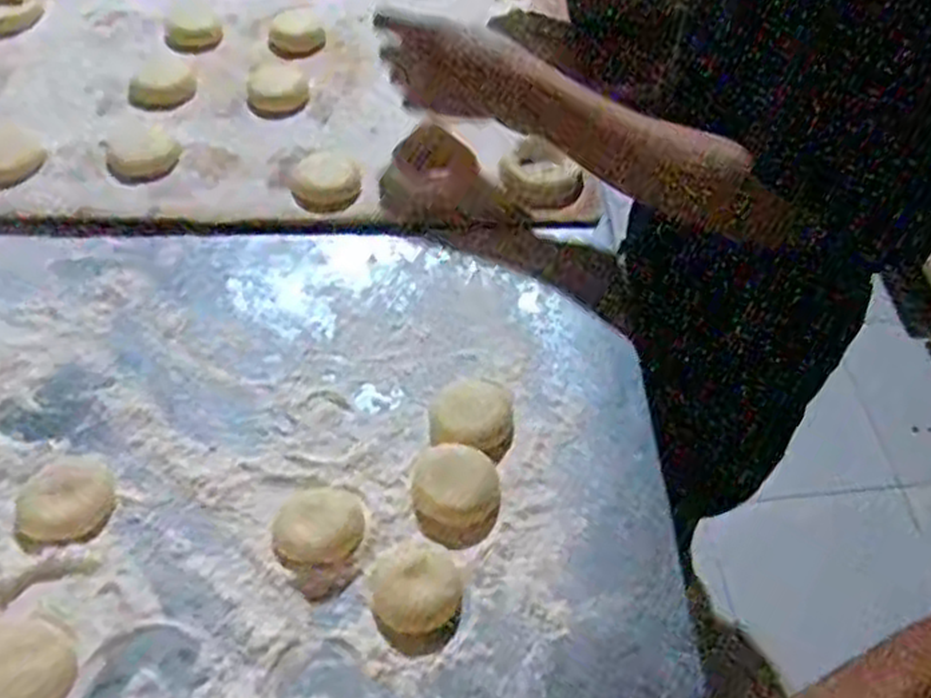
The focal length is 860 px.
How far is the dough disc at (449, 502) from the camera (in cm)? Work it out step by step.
Edges: (454, 443), (454, 549)
Actual size ≈ 6.8 cm
Size in the image = 549 − 443 = 106 px
Depth = focal length × actual size ÷ size in the image = 860 × 6.8 ÷ 106 = 55.2 cm
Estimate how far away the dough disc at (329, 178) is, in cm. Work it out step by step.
Edges: (287, 182), (361, 182)
Actual size ≈ 6.1 cm
Size in the image = 361 − 287 = 74 px
Depth = focal length × actual size ÷ size in the image = 860 × 6.1 ÷ 74 = 70.9 cm
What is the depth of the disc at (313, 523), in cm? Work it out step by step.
Edges: (271, 527), (367, 526)
Actual size ≈ 5.9 cm
Size in the image = √((367 − 271)² + (527 − 526)²) = 96 px
Depth = focal length × actual size ÷ size in the image = 860 × 5.9 ÷ 96 = 52.9 cm
